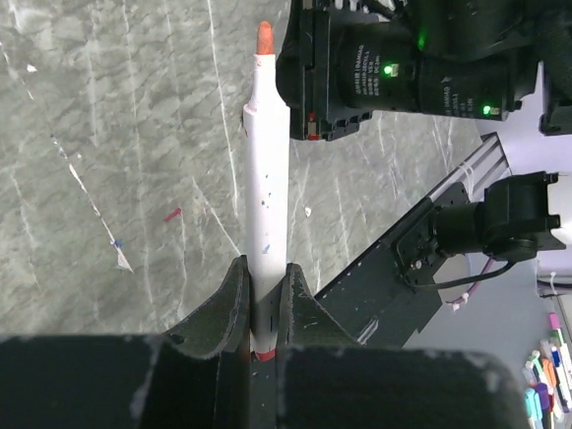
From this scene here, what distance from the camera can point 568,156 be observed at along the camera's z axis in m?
0.628

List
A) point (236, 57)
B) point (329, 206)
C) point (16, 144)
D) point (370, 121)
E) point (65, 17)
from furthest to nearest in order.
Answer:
point (370, 121) → point (329, 206) → point (236, 57) → point (65, 17) → point (16, 144)

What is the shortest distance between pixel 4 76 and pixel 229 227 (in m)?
0.181

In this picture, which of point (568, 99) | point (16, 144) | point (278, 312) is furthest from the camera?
point (16, 144)

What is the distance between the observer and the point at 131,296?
266mm

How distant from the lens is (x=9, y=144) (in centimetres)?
23.7

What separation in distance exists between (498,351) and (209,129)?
1.769 feet

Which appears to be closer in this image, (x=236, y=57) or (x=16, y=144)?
(x=16, y=144)

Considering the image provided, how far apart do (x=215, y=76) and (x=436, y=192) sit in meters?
0.346

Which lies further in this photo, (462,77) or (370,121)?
(370,121)

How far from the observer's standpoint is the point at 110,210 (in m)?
0.267

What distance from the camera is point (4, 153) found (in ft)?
0.767

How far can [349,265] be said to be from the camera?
16.22 inches

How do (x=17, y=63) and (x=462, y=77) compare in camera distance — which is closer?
(x=462, y=77)

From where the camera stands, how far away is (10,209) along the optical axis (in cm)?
23.2

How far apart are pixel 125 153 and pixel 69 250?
0.255ft

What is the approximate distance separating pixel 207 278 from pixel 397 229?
0.833 ft

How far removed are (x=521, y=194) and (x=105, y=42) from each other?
1.324ft

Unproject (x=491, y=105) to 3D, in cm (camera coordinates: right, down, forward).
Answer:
(11.5, -6.1, 21.4)

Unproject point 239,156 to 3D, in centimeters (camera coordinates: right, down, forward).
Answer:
(-4.0, -5.0, 34.0)

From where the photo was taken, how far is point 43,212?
24.2 centimetres

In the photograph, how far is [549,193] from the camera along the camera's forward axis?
1.230 ft

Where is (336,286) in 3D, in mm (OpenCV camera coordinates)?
(51, 73, 387)
